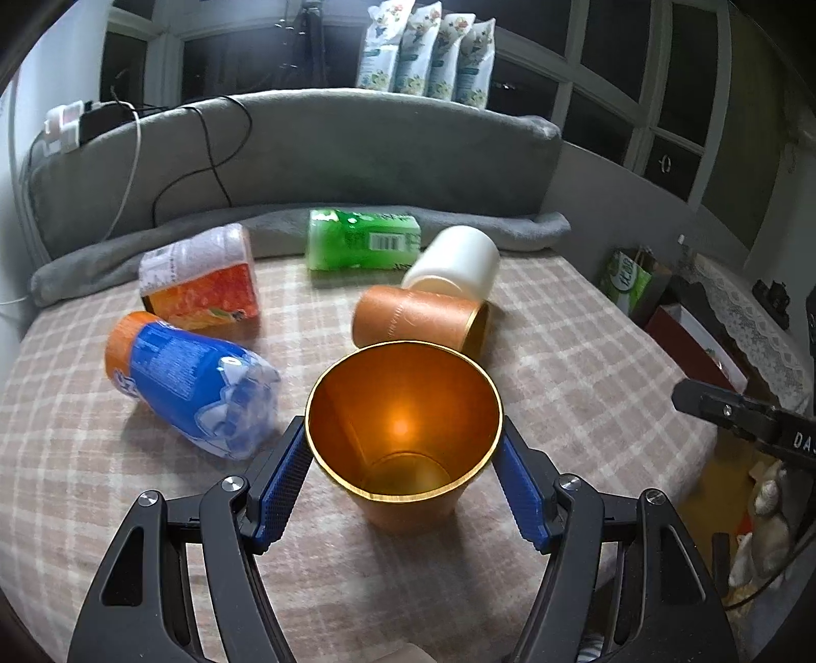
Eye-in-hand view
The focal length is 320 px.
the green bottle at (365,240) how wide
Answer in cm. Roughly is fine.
6 cm.

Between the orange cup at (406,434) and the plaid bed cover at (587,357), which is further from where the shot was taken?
The plaid bed cover.

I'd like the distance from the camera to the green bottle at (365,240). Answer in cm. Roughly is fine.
31 cm.

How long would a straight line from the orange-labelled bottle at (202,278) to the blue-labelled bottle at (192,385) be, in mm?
106 mm.

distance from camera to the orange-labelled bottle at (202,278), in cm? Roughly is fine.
20 cm.

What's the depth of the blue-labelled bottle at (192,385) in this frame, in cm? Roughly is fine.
13 cm.

